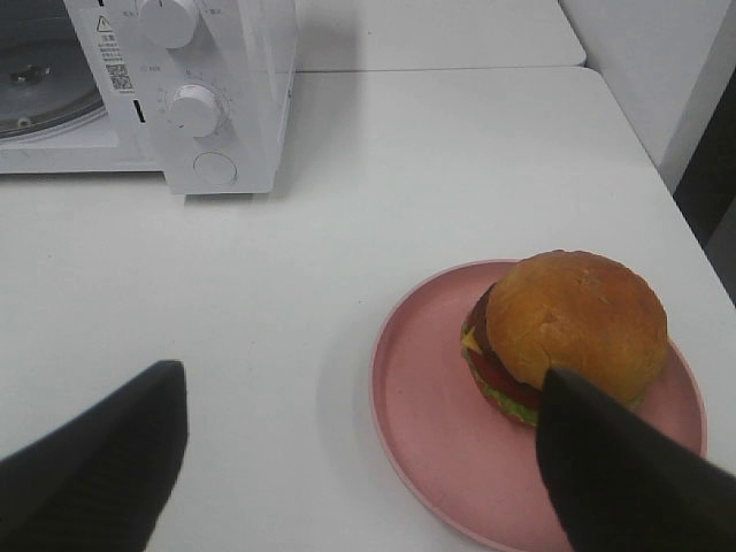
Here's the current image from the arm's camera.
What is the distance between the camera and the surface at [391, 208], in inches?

Somewhere near 20.4 in.

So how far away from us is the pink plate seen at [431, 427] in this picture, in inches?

Somewhere near 14.2 in.

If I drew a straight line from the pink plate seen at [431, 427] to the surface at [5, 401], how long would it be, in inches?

Approximately 11.3 in.

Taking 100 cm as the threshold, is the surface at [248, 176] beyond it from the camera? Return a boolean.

false

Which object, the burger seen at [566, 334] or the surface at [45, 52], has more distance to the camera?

It's the surface at [45, 52].

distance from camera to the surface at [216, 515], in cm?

Somewhere near 33.5 cm.

